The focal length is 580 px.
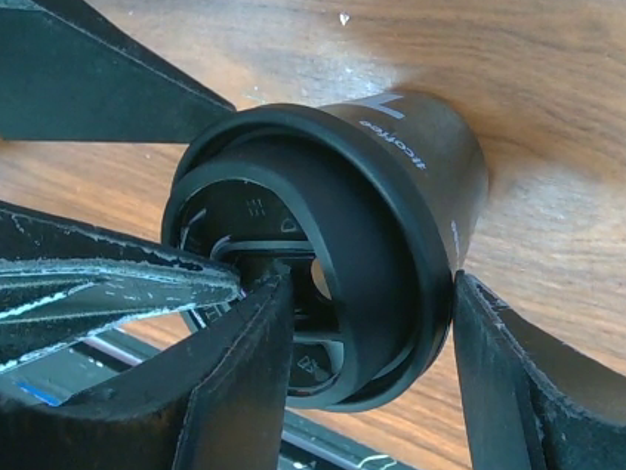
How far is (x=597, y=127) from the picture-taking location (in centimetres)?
19.2

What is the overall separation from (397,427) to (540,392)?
244mm

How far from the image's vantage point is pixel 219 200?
0.151m

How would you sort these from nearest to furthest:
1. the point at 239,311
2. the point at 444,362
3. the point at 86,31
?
1. the point at 239,311
2. the point at 86,31
3. the point at 444,362

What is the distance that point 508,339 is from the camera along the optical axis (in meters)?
0.096

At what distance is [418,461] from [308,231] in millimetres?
221

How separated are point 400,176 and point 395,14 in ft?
0.347

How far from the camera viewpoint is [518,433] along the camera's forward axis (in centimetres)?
7.9

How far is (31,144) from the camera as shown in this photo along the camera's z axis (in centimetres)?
35.7

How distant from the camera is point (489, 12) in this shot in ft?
0.641

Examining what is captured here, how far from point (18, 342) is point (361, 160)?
9.2 centimetres

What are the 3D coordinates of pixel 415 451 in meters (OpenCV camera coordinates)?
(0.054, 0.113, 0.303)

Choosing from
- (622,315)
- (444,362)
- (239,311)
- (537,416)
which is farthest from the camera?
(444,362)

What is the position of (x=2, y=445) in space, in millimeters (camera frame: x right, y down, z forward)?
(-21, 14, 42)

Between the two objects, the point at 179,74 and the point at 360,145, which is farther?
the point at 179,74

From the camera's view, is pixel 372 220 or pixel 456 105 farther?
pixel 456 105

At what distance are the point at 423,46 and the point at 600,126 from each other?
7.0 centimetres

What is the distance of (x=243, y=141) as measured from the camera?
6.06 inches

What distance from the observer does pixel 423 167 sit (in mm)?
154

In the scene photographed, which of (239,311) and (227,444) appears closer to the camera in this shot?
(227,444)

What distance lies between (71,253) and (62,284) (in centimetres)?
1.3

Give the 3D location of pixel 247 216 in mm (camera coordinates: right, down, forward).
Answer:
(-16, -5, 149)

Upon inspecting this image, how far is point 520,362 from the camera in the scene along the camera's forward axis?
85 mm
